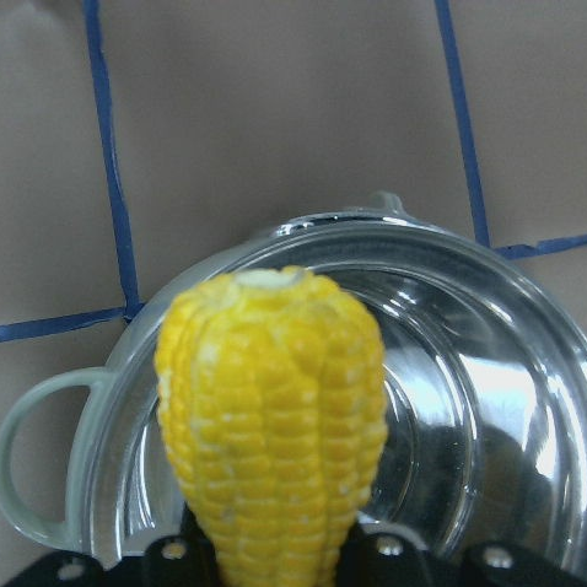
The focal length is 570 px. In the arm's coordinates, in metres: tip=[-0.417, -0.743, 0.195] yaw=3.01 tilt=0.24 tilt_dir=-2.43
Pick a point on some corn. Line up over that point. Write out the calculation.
Corn: at (268, 355)
Going straight down, the gripper lands at: (257, 501)
Error right in the picture ≈ -0.005 m
Error up in the picture ≈ 0.043 m
Picture right, in the arm's axes = (cos(yaw), sin(yaw)) = (cos(3.01), sin(3.01)) = (-0.991, 0.131)
Picture up, in the arm's axes = (-sin(yaw), cos(yaw)) = (-0.131, -0.991)
Move = error right × picture right + error up × picture up = -0.005 × (-0.991, 0.131) + 0.043 × (-0.131, -0.991) = (-0.001, -0.043) m
Target = tip + move = (-0.417, -0.743) + (-0.001, -0.043) = (-0.418, -0.786) m
Length of the move = √((-0.001)² + (-0.043)²) = 0.043 m
Lined up before moving (within 0.02 m)? 0.043 ≥ 0.02, so no
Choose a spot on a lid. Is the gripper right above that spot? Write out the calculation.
Lid: at (493, 457)
Going straight down, the gripper lands at: (257, 501)
Error right in the picture ≈ 0.159 m
Error up in the picture ≈ -0.023 m, after correcting for the viewing angle (in raw pixels, the point is above the landing spot)
Picture right, in the arm's axes = (cos(yaw), sin(yaw)) = (cos(3.01), sin(3.01)) = (-0.991, 0.131)
Picture up, in the arm's axes = (-sin(yaw), cos(yaw)) = (-0.131, -0.991)
Move = error right × picture right + error up × picture up = 0.159 × (-0.991, 0.131) + (-0.023) × (-0.131, -0.991) = (-0.155, 0.044) m
Target = tip + move = (-0.417, -0.743) + (-0.155, 0.044) = (-0.572, -0.699) m
Length of the move = √((-0.155)² + 0.044²) = 0.161 m
Lined up (within 0.02 m)? 0.161 ≥ 0.02, so no
